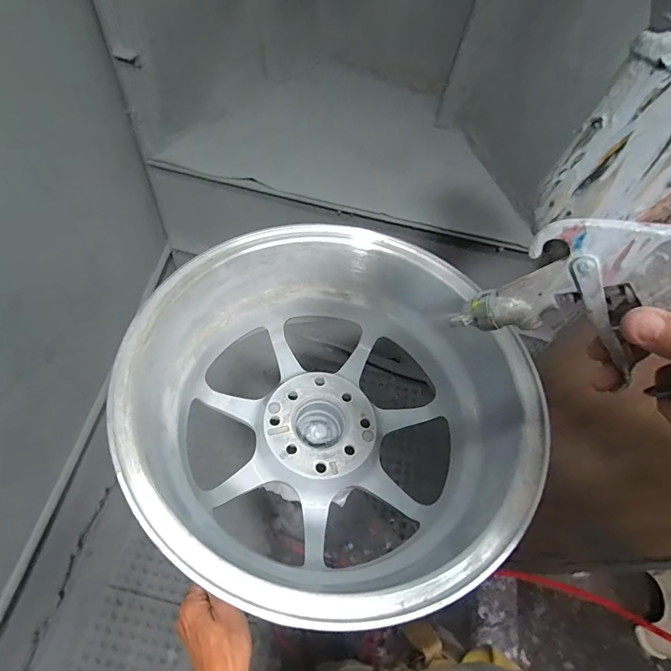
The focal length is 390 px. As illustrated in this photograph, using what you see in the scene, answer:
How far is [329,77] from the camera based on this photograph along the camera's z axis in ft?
4.27

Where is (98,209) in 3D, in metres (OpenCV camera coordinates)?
(-0.564, -0.297, 0.917)

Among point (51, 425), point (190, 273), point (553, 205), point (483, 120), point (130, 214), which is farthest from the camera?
point (483, 120)

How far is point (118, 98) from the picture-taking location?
879mm

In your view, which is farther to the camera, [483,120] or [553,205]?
[483,120]

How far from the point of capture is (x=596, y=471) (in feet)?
2.88

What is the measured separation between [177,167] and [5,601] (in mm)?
1123

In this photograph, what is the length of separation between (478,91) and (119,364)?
46.73 inches

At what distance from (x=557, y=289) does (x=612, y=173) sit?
0.06m

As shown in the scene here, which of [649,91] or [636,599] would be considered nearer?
[649,91]

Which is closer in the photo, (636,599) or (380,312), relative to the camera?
(380,312)

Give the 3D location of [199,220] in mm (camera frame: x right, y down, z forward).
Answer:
(-408, -336, 1164)

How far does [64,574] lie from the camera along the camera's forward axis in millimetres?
1075

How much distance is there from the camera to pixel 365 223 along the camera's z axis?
3.461 feet

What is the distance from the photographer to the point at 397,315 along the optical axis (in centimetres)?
54.4

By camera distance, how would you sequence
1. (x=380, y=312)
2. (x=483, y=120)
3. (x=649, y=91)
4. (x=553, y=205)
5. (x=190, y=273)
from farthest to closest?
1. (x=483, y=120)
2. (x=380, y=312)
3. (x=190, y=273)
4. (x=553, y=205)
5. (x=649, y=91)

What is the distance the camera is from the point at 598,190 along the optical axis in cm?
23.0

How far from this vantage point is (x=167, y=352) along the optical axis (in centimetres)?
41.9

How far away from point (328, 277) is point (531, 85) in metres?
0.80

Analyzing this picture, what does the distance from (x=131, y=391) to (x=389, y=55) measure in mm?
1317

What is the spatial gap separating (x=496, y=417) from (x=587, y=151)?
306mm

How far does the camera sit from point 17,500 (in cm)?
79.7

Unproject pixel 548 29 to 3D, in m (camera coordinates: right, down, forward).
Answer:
(0.442, -0.638, 0.898)
